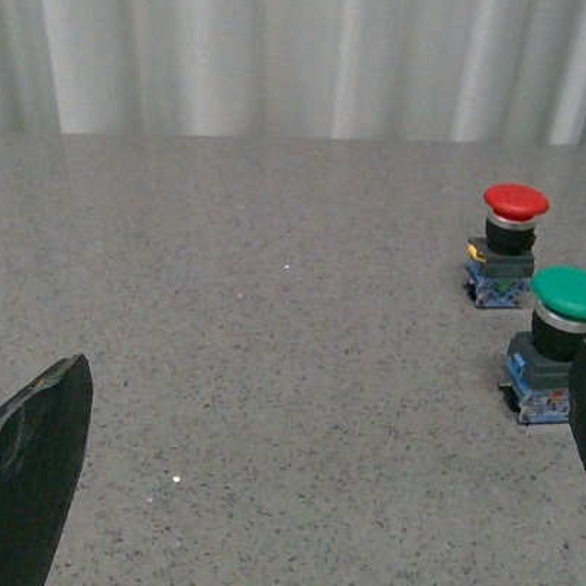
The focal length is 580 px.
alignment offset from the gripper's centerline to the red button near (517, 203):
0.142m to the right / 0.081m down
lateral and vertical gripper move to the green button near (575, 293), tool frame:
0.133m to the right / 0.081m down
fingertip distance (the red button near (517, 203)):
0.286m
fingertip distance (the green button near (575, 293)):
0.211m
